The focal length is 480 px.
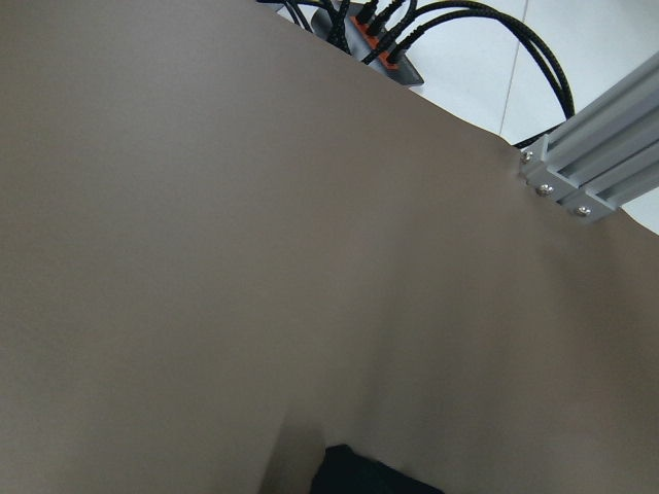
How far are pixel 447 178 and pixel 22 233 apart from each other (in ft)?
0.815

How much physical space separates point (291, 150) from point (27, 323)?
164 millimetres

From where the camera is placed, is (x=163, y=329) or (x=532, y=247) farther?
(x=532, y=247)

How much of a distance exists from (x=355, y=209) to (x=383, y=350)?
85 mm

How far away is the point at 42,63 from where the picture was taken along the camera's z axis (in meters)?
0.253

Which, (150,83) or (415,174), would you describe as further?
(415,174)

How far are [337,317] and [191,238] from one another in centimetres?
8.8

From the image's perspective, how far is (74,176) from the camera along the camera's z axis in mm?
238

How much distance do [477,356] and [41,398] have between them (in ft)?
0.735

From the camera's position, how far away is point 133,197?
24.5cm

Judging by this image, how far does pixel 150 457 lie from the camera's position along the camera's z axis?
206 mm

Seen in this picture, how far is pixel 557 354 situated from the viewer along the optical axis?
30.5 centimetres

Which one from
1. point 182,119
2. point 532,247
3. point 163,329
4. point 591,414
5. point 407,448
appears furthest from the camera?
point 532,247

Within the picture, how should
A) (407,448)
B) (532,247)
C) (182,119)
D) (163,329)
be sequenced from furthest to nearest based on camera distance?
(532,247) > (182,119) > (407,448) > (163,329)

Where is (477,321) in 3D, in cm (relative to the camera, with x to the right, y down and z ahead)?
(9.0, 4.4, 29.2)

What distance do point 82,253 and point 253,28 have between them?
0.183 metres

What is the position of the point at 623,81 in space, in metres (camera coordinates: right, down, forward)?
(0.174, -0.100, 0.282)

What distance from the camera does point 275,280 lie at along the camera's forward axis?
0.840ft

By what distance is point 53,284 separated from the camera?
217 millimetres

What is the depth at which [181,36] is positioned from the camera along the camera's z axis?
11.44 inches

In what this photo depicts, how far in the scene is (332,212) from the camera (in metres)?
0.284

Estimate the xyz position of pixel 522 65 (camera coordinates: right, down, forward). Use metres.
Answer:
(0.216, -0.207, 0.536)
